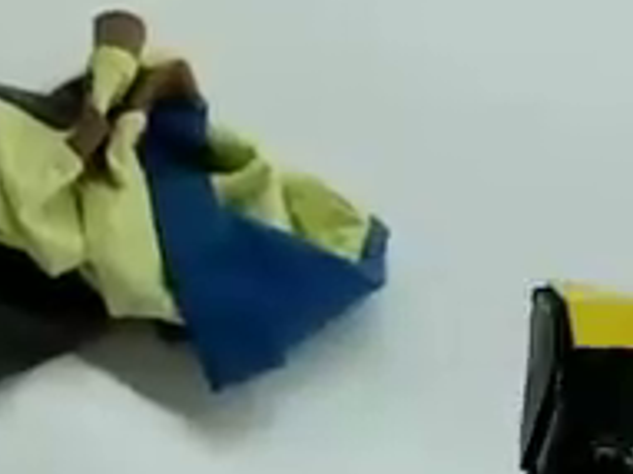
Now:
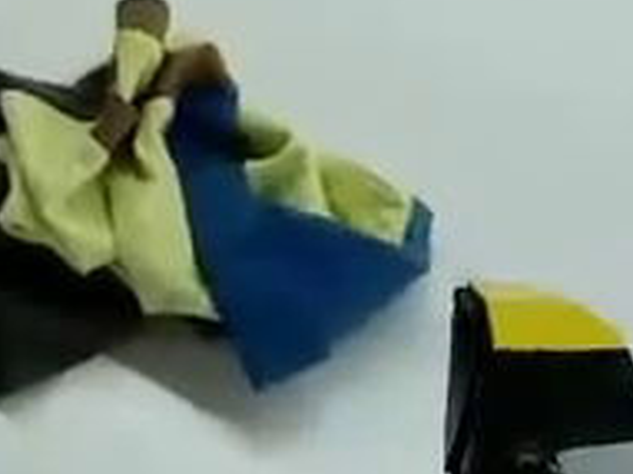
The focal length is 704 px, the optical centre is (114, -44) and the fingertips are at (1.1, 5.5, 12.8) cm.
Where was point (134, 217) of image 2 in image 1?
[104, 223]
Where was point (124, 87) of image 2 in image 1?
[99, 100]
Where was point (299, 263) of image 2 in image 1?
[261, 273]
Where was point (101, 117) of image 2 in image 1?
[76, 127]
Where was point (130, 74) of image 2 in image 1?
[106, 88]
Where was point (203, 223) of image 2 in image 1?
[171, 232]
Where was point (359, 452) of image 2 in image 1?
[313, 452]
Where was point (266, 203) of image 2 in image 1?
[231, 216]
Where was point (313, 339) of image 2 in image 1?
[270, 346]
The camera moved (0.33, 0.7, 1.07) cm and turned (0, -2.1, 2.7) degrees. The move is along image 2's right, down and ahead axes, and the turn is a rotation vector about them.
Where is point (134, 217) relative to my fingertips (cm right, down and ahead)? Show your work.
Same point in image 1: (104, 223)
Lens distortion: too large to triangulate
Depth ~ 24.4 cm
Right of the camera ~ 0.7 cm
Down from the camera ~ 9.5 cm
Offset = (right, down, depth) - fingertips = (0.7, 9.5, 24.4) - (1.1, 5.5, 12.8) = (-0.4, 4.0, 11.6) cm
Between the fingers? no
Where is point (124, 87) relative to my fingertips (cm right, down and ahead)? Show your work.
Same point in image 1: (99, 100)
Lens distortion: small
With the camera's turn undone = (99, 100) rotated by (0, 2.1, -2.7) degrees = (132, 100)
Parallax in y = 100 - 87 = 13 px
Pixels from centre = 100 - (-44) = 144 px
Depth = (focal length * move down - pixels from centre * move ahead) / parallax = (704 * 0.7 - 144 * 1.07) / 13 = (492.8 - 154.08) / 13 = 338.72 / 13 = 26.1 cm
Right of the camera = (x - centre x) * depth / focal length = (124 - 114) * 26.1 / 704 = 0.4 cm
Down from the camera = (y - centre y) * depth / focal length = (87 - (-44)) * 26.1 / 704 = 4.9 cm
Offset = (right, down, depth) - fingertips = (0.4, 4.9, 26.1) - (1.1, 5.5, 12.8) = (-0.7, -0.6, 13.3) cm
Between the fingers? no
